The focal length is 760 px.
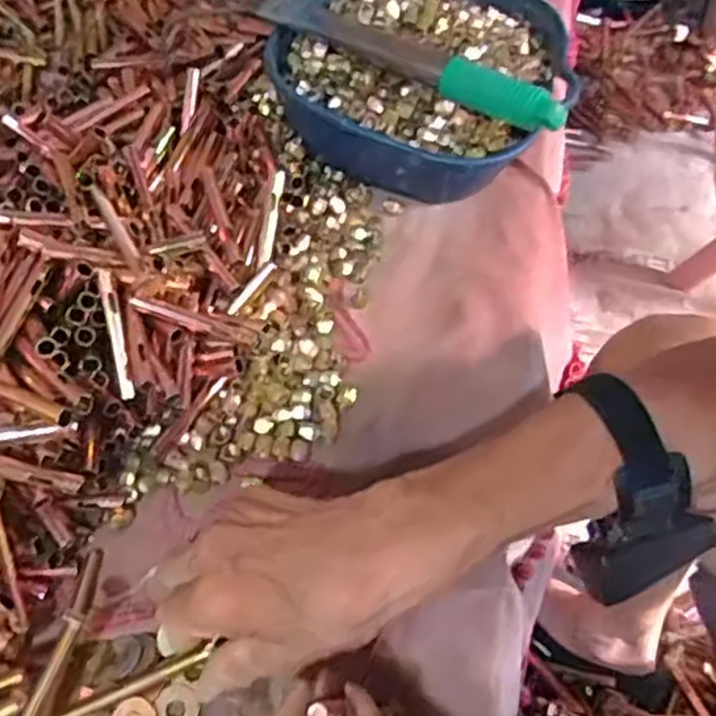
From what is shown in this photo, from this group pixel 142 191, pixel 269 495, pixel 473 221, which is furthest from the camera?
pixel 473 221

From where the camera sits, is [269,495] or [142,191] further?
[142,191]

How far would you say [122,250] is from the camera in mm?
488

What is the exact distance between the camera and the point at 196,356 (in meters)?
0.50

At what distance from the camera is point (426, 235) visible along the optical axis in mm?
589

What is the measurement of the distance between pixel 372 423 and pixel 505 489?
0.15 metres

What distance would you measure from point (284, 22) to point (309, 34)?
0.02m

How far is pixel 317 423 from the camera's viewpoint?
0.50 metres

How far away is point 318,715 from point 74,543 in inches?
8.05

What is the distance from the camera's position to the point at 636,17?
58.47 inches

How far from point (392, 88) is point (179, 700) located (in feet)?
1.39

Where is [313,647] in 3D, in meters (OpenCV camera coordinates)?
(-0.022, 0.133, 0.356)

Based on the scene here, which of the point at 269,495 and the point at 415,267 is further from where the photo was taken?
the point at 415,267

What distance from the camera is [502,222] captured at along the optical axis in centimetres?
59.7

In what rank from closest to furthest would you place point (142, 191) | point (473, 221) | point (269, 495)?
point (269, 495), point (142, 191), point (473, 221)

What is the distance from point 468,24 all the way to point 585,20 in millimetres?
1024

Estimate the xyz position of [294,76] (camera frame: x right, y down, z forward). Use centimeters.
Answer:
(-5.0, -21.7, 58.0)

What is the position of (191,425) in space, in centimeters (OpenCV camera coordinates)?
(-11.1, 4.3, 49.4)

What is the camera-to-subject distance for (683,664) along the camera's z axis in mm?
820

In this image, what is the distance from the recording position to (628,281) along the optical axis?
116.9cm

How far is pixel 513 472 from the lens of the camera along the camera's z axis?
368mm

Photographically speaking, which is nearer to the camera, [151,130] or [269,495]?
[269,495]

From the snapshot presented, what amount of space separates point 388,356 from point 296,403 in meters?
0.07
